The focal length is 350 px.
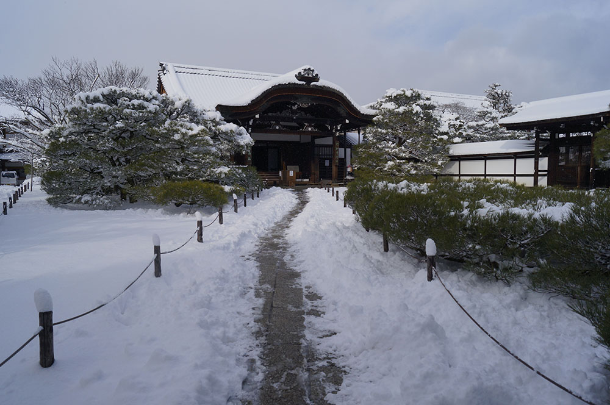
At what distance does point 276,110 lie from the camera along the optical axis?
23188mm

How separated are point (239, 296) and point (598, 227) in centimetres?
460

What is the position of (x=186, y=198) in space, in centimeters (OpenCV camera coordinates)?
(-428, -14, 1270)

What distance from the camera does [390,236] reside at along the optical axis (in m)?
6.32

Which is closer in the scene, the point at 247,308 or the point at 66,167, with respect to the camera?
the point at 247,308

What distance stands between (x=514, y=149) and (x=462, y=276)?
665 inches

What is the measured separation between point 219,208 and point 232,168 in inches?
204

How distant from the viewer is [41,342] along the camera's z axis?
3234mm

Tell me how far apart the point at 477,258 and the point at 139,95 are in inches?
517

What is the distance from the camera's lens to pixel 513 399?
2.86 m

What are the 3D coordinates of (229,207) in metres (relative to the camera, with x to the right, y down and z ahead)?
(-3.10, 0.21, 14.31)

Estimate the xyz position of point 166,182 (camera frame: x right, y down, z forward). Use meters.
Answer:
(-5.33, -0.79, 13.45)

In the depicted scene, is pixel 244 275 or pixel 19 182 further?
pixel 19 182

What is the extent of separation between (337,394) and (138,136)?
1310cm

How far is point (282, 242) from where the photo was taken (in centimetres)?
906

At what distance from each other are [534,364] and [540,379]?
31cm

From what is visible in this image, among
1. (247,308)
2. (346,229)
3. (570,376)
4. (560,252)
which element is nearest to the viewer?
(570,376)

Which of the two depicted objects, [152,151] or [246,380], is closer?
[246,380]

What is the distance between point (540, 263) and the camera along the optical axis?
4461 mm

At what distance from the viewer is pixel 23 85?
2584 centimetres

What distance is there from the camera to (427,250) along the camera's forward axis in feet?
16.7

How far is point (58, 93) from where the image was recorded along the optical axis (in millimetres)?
27156

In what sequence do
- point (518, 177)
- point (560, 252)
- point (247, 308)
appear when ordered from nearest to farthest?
point (560, 252) < point (247, 308) < point (518, 177)
